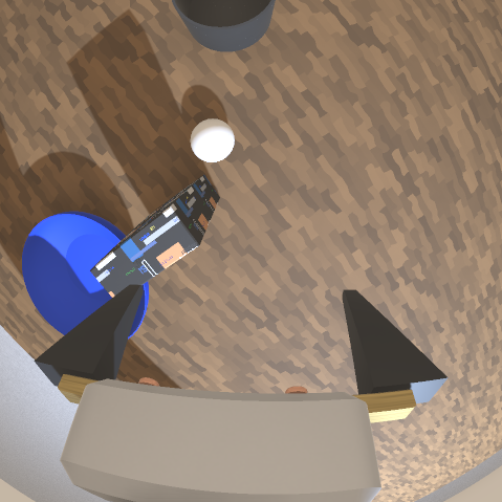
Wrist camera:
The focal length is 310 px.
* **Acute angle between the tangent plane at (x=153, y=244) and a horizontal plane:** 0 deg
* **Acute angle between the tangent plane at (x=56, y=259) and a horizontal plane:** 31 deg
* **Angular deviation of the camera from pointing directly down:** 21 deg
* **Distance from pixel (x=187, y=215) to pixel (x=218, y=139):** 10 cm
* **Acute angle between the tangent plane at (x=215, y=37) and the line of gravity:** 0 deg
